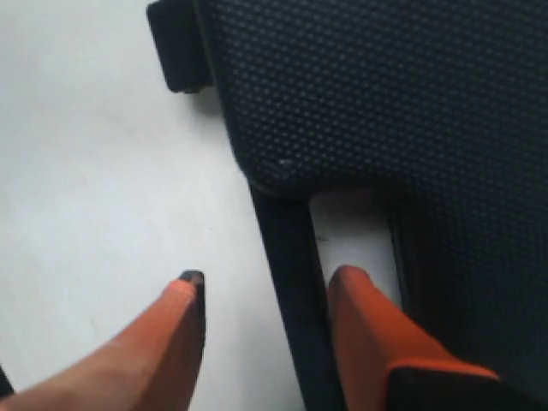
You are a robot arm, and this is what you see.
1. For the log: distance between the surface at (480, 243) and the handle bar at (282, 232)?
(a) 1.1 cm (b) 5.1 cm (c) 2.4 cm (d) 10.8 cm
(b)
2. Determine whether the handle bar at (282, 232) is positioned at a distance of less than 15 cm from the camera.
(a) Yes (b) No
(a)
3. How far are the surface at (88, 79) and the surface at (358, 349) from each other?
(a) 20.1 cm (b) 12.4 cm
(b)
